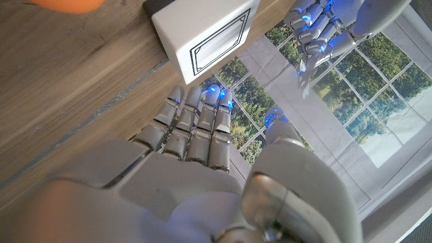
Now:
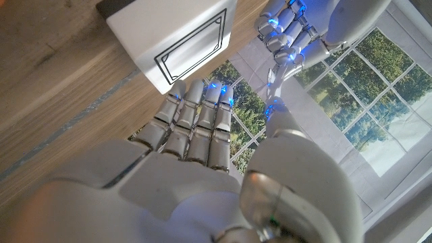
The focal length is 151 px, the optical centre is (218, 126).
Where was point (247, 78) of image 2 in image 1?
[254, 74]
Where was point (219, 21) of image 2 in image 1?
[243, 19]
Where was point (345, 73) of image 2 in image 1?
[347, 71]
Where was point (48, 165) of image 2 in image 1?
[75, 150]
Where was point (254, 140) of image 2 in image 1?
[261, 133]
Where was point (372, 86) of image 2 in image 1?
[372, 82]
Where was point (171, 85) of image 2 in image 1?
[194, 76]
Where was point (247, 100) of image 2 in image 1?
[254, 95]
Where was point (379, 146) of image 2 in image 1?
[378, 139]
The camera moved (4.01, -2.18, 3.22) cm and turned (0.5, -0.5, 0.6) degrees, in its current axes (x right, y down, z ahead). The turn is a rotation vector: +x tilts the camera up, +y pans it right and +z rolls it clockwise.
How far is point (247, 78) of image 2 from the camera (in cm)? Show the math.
Match in image 1: (254, 74)
Lens distortion: small
With the camera's turn undone = (254, 74) rotated by (-0.5, 0.5, -0.6) degrees = (255, 75)
Disparity in x = 255 − 247 = 8 px, too small to triangulate
Estimated depth ≈ 58.0 cm
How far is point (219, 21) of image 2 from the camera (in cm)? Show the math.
Match in image 1: (243, 19)
Lens distortion: small, but non-square pixels can throw off triangulation
Estimated depth ≈ 22.0 cm
